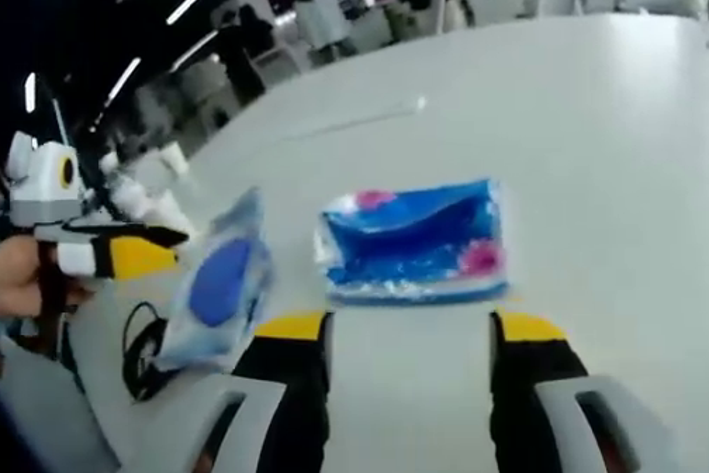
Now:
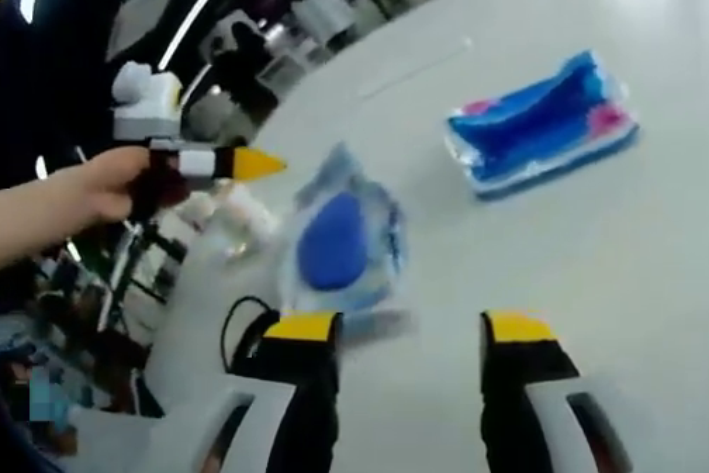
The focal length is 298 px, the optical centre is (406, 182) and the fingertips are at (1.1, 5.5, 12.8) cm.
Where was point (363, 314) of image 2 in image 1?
[209, 359]
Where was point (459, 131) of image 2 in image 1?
[331, 226]
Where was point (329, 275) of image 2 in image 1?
[206, 311]
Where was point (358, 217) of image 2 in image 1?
[242, 267]
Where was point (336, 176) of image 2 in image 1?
[244, 217]
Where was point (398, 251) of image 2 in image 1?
[253, 318]
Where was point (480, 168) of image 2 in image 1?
[339, 269]
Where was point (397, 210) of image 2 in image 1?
[268, 277]
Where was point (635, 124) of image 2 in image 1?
[503, 281]
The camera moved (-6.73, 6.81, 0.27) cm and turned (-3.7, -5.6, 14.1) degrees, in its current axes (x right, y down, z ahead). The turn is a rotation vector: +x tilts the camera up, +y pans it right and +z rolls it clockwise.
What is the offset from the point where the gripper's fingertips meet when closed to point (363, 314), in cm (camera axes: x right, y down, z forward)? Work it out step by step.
In image 1: (209, 359)
Lens distortion: too large to triangulate
Depth ≈ 17.3 cm
Right of the camera ≈ -2.7 cm
Down from the camera ≈ 8.3 cm
Offset = (right, down, depth) - fingertips = (-2.7, 8.3, 17.3) - (1.1, 5.5, 12.8) = (-3.8, 2.8, 4.5) cm
Would the fingertips close on that exact spot? no
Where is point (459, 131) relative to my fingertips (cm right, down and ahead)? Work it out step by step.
In image 1: (331, 226)
Lens distortion: small
Corrected for the turn = (331, 226) rotated by (3.7, 5.6, -14.1) degrees = (372, 219)
Shift in y = 219 - 131 = 88 px
Pixels from centre = 219 - 182 = 37 px
Depth = (focal length * move down - pixels from centre * move ahead) / shift = (298 * 6.81 - 37 * 0.27) / 88 = (2029.38 - 9.99) / 88 = 2019.39 / 88 = 22.9 cm
Right of the camera = (x - centre x) * depth / focal length = (459 - 406) * 22.9 / 298 = 4.1 cm
Down from the camera = (y - centre y) * depth / focal length = (131 - 182) * 22.9 / 298 = -3.9 cm
Offset = (right, down, depth) - fingertips = (4.1, -3.9, 22.9) - (1.1, 5.5, 12.8) = (3.0, -9.4, 10.1) cm
Would the fingertips close on that exact spot? no
